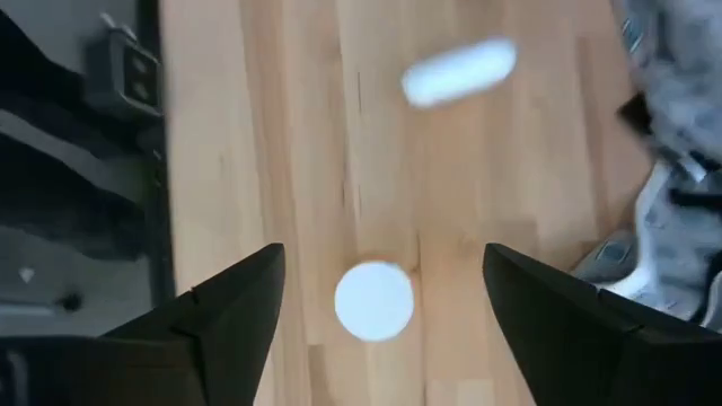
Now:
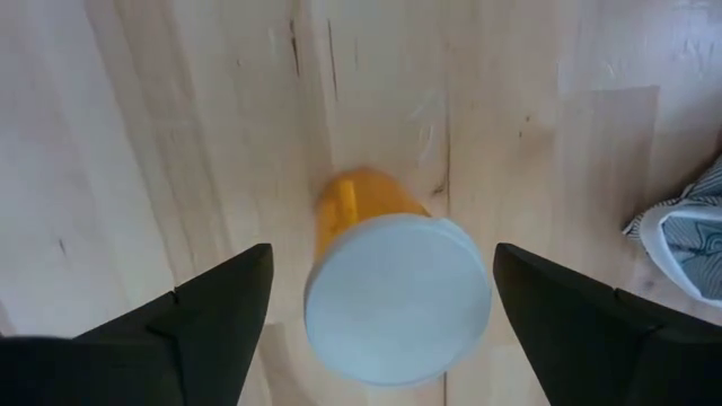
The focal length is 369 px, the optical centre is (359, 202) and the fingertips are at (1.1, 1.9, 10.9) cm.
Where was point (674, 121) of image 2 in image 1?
[548, 242]
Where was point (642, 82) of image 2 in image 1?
[524, 217]
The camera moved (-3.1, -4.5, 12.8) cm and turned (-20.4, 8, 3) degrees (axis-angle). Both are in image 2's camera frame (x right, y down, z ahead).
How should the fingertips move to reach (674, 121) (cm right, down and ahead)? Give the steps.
Match in image 1: (548, 242)
Lens distortion: small
Corrected for the turn = (548, 242) rotated by (20.4, -8, -3) degrees = (489, 101)
Disparity in x = 489 − 674 = -185 px
Pixels from centre = 489 − 359 = 130 px
Depth = (focal length × move right − pixels from centre × move ahead) ÷ disparity = (369 × (-3.1) − 130 × 12.8) ÷ (-185) = (-1143.9 − 1664) ÷ (-185) = -2807.9 ÷ (-185) = 15.2 cm
Right of the camera ≈ 13.2 cm
Down from the camera ≈ -3.4 cm
Offset = (right, down, depth) − fingertips = (13.2, -3.4, 15.2) − (1.1, 1.9, 10.9) = (12.1, -5.3, 4.3) cm
Is that point where the fingertips would close? no
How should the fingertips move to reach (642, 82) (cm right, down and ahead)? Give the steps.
Match in image 1: (524, 217)
Lens distortion: small
Corrected for the turn = (524, 217) rotated by (20.4, -8, -3) degrees = (469, 77)
Disparity in x = 469 − 642 = -173 px
Pixels from centre = 469 − 359 = 110 px
Depth = (focal length × move right − pixels from centre × move ahead) ÷ disparity = (369 × (-3.1) − 110 × 12.8) ÷ (-173) = (-1143.9 − 1408) ÷ (-173) = -2551.9 ÷ (-173) = 14.8 cm
Right of the camera = (x − centre x) × depth ÷ focal length = (642 − 359) × 14.8 ÷ 369 = 11.4 cm
Down from the camera = (y − centre y) × depth ÷ focal length = (82 − 202) × 14.8 ÷ 369 = -4.8 cm
Offset = (right, down, depth) − fingertips = (11.4, -4.8, 14.8) − (1.1, 1.9, 10.9) = (10.3, -6.7, 3.9) cm
Is that point where the fingertips would close? no
